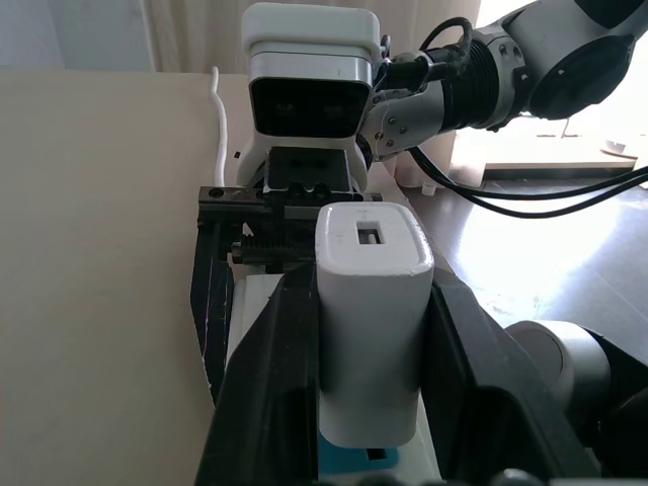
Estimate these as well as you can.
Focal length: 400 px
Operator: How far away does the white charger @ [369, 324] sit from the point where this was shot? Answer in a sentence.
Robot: The white charger @ [369, 324] sits 7.5 cm from the camera.
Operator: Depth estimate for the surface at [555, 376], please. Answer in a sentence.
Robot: The depth at the surface at [555, 376] is 29.7 cm.
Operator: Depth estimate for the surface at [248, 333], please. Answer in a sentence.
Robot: The z-distance from the camera to the surface at [248, 333] is 7.0 cm.
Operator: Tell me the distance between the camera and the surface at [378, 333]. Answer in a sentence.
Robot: Seen from the camera, the surface at [378, 333] lies at a depth of 7.6 cm.
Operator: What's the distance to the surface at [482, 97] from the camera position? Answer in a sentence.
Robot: The distance from the camera to the surface at [482, 97] is 26.9 cm.
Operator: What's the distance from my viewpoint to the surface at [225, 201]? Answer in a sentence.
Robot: Along the camera's viewing axis, the surface at [225, 201] is 16.5 cm out.
